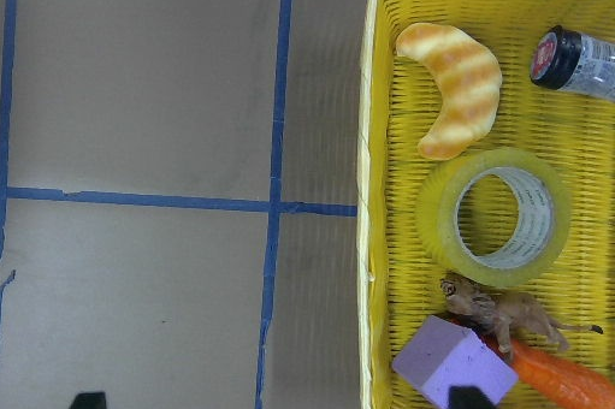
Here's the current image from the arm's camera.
Would a rule saying the gripper must be to the right of the tape at (525, 256), in the camera's view, be satisfied? -> No.
If the camera pans right, does the tape at (525, 256) leave the frame earlier or later than whatever is at the centre right now? -> Later.
